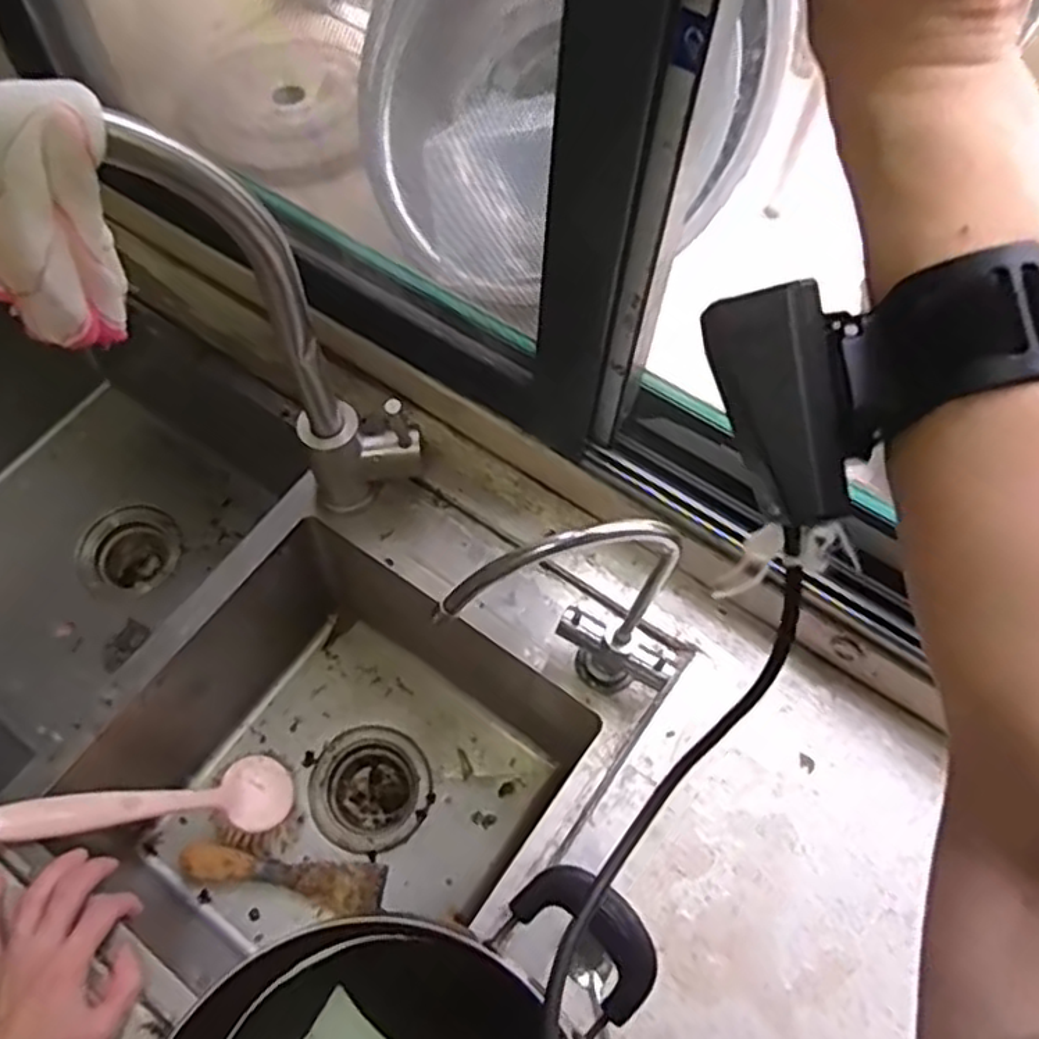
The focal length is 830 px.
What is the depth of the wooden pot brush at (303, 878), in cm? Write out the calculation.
Opposite edges: (180, 866), (383, 893)
Real size across the line of sight ~ 17.8 cm
Size in pixels = sqrt((383 - 180)**2 + (893 - 866)**2) = 205 px
Depth = focal length * real size / size in pixels = 830 * 17.8 / 205 = 72.1 cm
